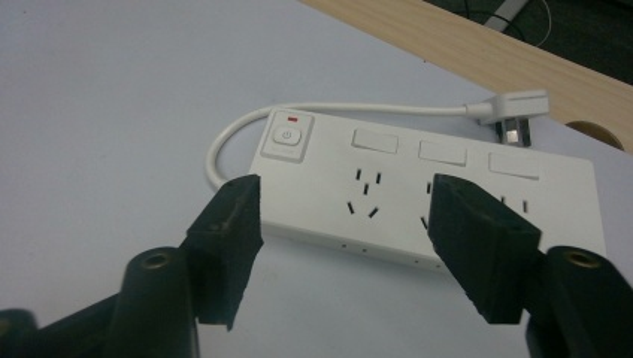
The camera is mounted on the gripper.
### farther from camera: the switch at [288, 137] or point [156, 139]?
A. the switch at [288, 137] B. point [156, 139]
B

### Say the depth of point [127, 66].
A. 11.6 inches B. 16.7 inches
A

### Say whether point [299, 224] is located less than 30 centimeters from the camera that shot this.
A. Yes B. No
A

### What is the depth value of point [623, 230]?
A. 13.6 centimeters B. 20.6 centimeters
B

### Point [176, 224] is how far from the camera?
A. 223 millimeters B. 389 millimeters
A

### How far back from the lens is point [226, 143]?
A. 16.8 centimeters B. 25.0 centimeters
B

